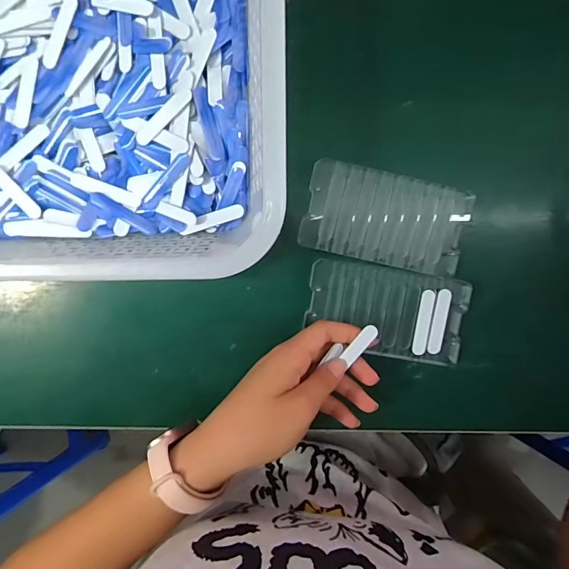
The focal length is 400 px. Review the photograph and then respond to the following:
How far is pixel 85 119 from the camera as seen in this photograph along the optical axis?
0.957 feet

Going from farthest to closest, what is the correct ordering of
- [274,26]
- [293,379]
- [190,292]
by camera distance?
[190,292] > [293,379] > [274,26]

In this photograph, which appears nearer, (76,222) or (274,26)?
(274,26)

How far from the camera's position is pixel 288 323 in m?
0.323

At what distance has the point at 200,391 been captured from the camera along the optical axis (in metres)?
0.331

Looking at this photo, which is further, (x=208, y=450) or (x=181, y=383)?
(x=181, y=383)

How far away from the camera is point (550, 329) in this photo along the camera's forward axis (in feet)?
1.129

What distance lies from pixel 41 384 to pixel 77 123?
0.709 feet

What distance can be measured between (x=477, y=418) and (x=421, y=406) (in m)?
0.046

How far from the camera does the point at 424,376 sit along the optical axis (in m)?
0.326

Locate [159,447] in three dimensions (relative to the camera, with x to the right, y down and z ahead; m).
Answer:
(-0.079, 0.103, 0.252)

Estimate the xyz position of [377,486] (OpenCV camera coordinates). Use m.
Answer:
(0.083, 0.181, 0.356)

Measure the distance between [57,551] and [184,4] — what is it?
1.278ft

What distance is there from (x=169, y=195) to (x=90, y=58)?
11.0cm

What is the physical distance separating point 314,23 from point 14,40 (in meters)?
0.219

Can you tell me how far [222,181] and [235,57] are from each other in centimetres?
8.5

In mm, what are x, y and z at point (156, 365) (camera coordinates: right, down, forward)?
(-107, 68, 333)

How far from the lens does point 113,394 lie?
33.7cm

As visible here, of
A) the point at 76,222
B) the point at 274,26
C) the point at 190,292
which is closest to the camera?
the point at 274,26

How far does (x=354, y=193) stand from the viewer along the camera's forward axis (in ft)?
0.986

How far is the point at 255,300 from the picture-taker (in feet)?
1.060

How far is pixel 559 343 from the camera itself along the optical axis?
0.345 m

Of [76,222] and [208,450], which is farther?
[76,222]
